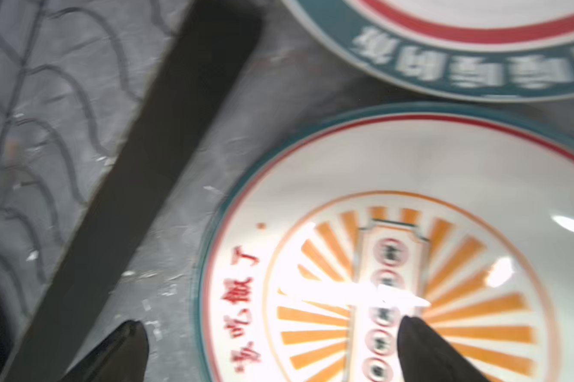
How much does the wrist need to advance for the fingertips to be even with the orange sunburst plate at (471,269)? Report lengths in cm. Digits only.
3.4

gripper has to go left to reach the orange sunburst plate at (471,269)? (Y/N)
N

